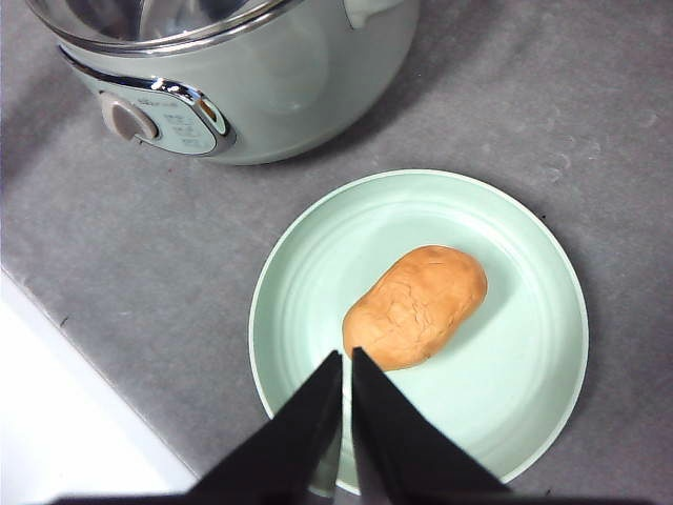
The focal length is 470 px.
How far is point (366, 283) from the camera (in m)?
0.319
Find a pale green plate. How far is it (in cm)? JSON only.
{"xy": [498, 389], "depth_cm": 28.2}
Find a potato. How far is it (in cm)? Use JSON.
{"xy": [416, 305], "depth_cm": 25.5}
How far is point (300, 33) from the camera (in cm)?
25.6
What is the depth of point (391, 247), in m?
0.323
